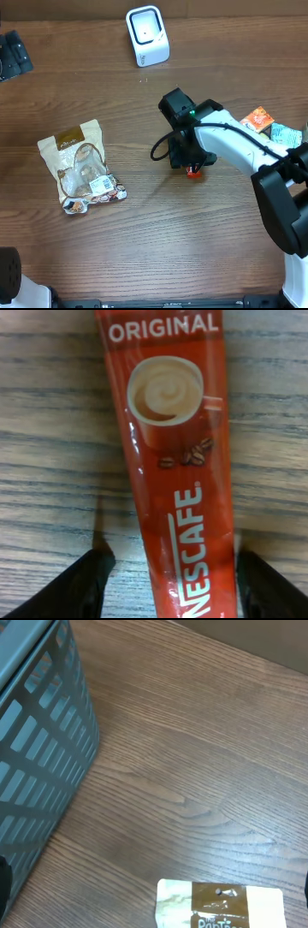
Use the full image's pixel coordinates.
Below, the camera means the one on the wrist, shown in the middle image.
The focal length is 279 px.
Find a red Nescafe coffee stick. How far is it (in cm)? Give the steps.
Position in the image: (178, 455)
Endpoints: (128, 466), (229, 459)
Size in the image = √((229 − 128)² + (466 − 459)²) = 101 px
Physical size ≈ 2.7 cm
Depth = focal length × physical size / size in the image = 279 × 2.7 / 101 = 7.5 cm
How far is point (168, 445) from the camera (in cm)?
7.0
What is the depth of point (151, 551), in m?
0.081
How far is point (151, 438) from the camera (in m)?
0.069
